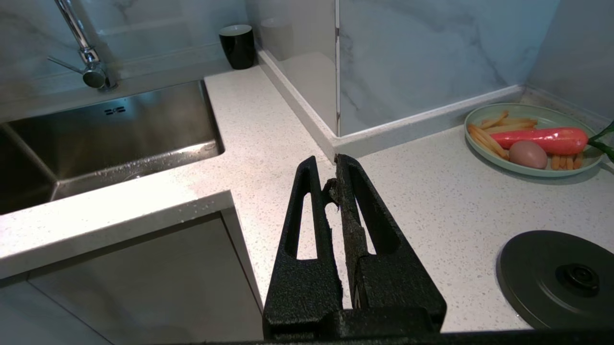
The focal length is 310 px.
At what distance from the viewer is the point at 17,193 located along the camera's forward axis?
0.731 metres

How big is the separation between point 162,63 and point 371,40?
2.265 ft

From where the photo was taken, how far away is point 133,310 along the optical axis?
622 millimetres

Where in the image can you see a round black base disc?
(561, 277)

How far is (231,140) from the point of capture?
61.4 cm

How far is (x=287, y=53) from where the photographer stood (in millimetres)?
641

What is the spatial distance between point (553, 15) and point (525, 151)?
0.863ft

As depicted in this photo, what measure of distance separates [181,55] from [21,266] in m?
0.650

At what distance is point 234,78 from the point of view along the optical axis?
82.4 cm

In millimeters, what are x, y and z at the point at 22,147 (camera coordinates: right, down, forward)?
(-718, -66, 781)

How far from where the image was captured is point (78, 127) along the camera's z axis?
820mm

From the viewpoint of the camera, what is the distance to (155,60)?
87.6cm

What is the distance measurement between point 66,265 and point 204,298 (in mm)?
277

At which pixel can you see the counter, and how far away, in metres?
(431, 201), 0.451 metres

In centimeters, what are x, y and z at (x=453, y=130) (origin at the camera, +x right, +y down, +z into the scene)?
(27.5, -8.2, 57.7)

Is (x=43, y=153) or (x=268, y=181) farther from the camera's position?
(x=43, y=153)

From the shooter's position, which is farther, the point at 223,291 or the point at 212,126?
the point at 212,126

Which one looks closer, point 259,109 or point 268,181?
point 268,181

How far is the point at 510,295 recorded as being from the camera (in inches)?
13.08
